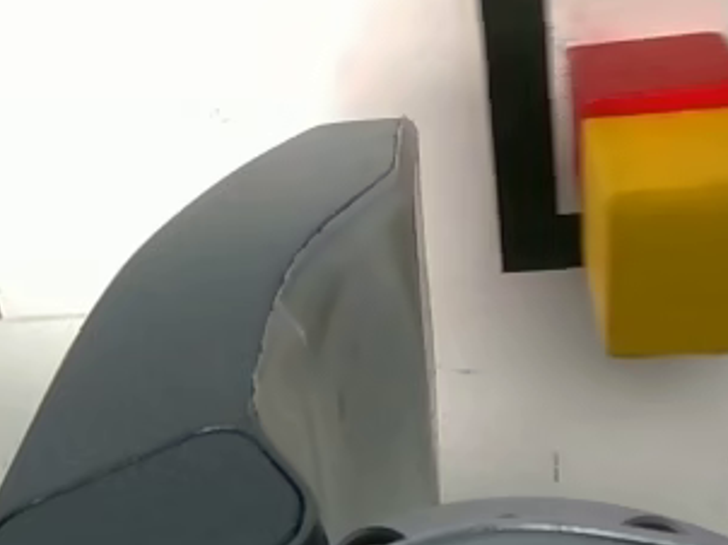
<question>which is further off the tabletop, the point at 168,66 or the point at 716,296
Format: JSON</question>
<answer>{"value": "point at 716,296"}</answer>
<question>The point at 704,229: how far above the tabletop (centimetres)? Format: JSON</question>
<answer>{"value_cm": 8.0}</answer>
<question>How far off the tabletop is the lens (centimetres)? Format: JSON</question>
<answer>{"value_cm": 24.8}</answer>
